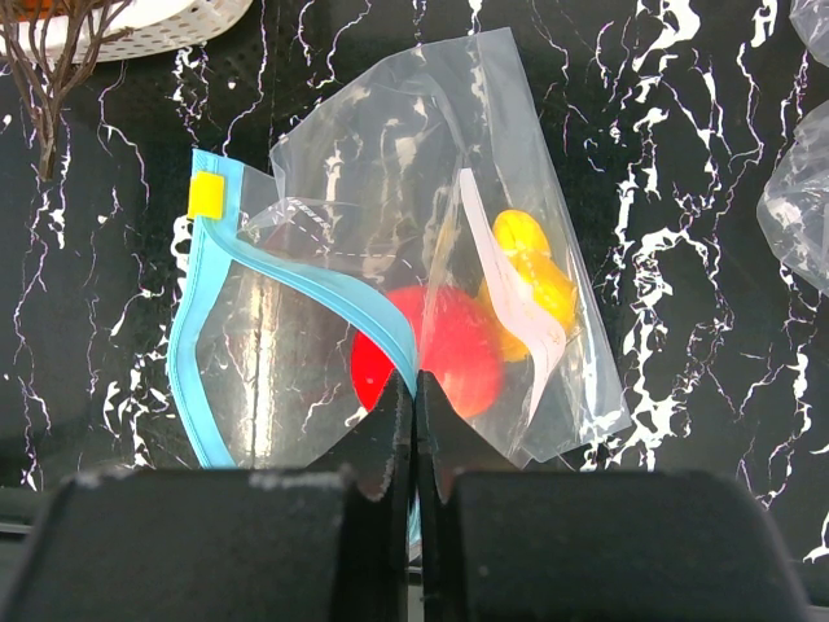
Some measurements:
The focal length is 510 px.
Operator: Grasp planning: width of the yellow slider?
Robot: 0.4 in
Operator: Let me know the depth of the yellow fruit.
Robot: 11.1 in
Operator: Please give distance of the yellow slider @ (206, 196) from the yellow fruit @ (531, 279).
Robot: 7.1 in
